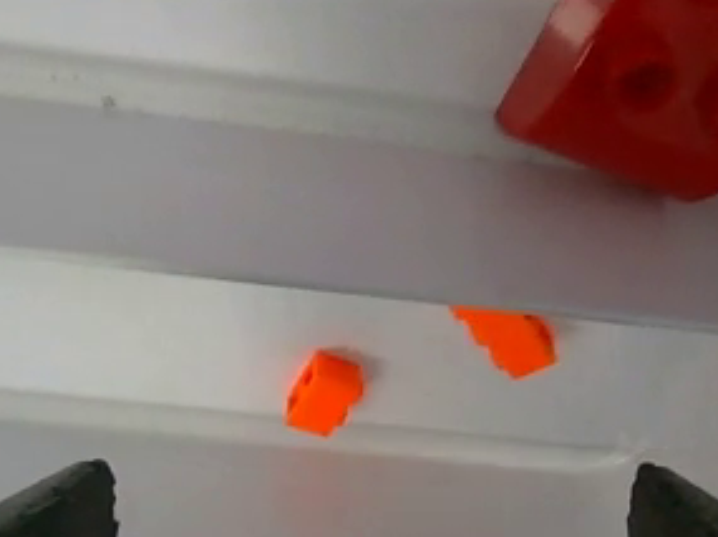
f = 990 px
1. I'm wondering whether the orange lego at (328, 389) is less wide than 30 millimetres. (Y/N)
Y
2. What would a ruler say the orange lego at (328, 389) is, lengthwise? Measure in millimetres.
18
3. What's the camera's distance to the orange lego at (328, 389)? Measure in millimetres.
195
